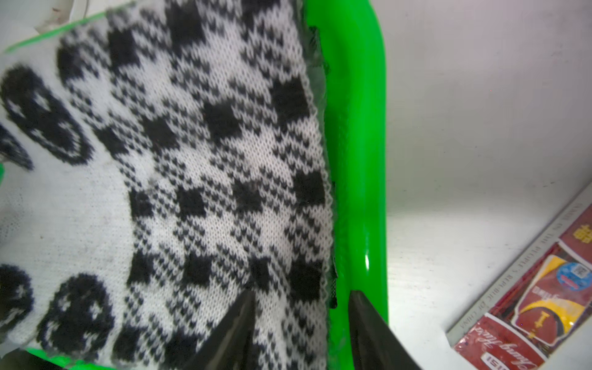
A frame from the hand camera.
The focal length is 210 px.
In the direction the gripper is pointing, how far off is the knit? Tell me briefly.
Around 2.3 inches forward.
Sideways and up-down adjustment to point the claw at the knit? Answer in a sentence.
Adjust 3.5 inches left and 0.9 inches up.
